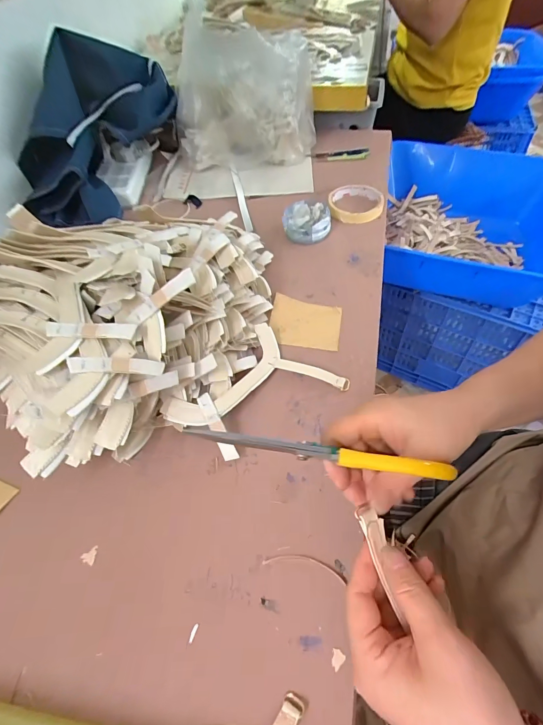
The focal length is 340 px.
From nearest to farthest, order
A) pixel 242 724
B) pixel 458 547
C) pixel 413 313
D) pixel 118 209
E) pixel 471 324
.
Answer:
pixel 242 724, pixel 458 547, pixel 118 209, pixel 471 324, pixel 413 313

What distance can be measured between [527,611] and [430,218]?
1067 millimetres

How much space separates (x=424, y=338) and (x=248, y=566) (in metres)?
0.937

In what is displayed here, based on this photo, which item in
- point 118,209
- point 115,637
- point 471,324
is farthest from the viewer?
point 471,324

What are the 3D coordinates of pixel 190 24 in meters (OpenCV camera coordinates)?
(-0.124, -0.524, 0.613)

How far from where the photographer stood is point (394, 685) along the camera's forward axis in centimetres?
16.1

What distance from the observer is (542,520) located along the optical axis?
9.46 inches

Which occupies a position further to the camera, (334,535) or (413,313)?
(413,313)

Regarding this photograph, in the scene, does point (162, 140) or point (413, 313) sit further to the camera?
point (413, 313)

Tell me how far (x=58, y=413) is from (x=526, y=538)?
377 mm

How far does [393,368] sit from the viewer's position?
119.0cm

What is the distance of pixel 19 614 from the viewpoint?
0.273m

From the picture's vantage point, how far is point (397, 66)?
106.5 cm

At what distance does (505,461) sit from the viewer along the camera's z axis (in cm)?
33.8

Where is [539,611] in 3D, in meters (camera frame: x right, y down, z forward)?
(0.182, 0.170, 0.204)

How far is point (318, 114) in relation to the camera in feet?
2.461

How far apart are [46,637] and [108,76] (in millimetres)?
770

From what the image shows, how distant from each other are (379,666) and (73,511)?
11.45 inches

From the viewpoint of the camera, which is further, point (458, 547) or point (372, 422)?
point (458, 547)

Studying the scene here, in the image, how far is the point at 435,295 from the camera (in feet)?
2.983

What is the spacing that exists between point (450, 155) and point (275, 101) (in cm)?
67.3

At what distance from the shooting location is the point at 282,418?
0.361 meters

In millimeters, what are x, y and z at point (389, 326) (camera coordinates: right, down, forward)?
(376, -107, 1082)
